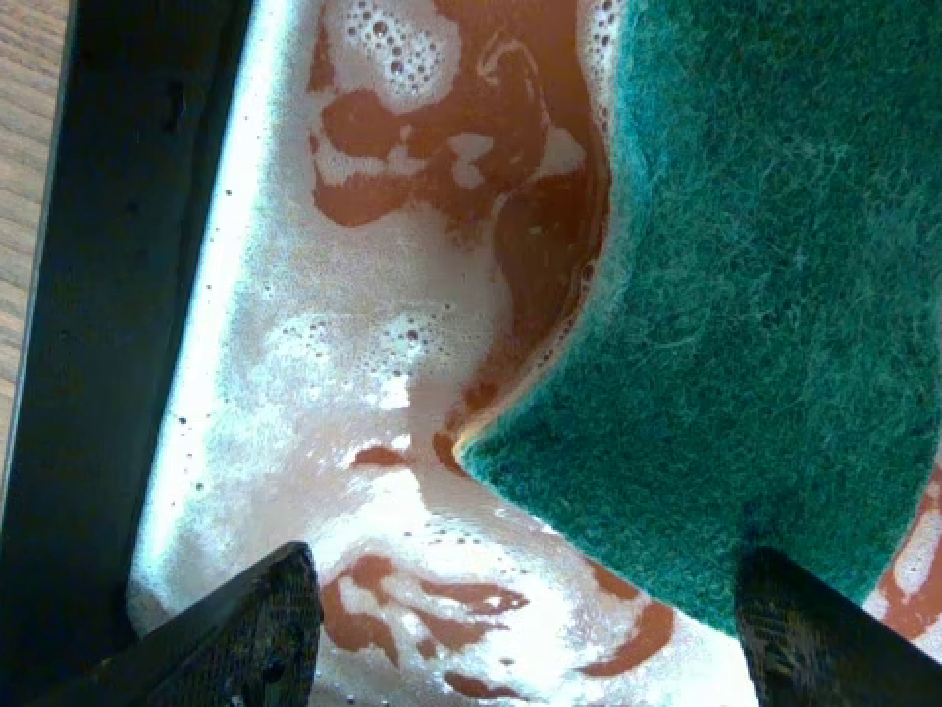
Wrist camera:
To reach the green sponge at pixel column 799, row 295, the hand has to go right.
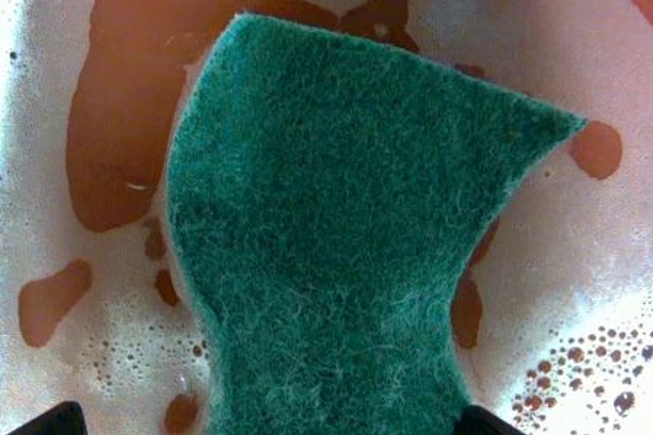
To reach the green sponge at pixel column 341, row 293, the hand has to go right.
